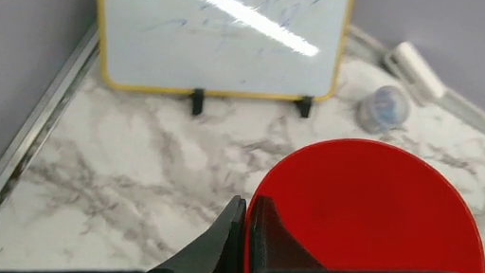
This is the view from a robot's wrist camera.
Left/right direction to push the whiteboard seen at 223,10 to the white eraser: right.
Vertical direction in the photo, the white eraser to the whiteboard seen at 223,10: up.
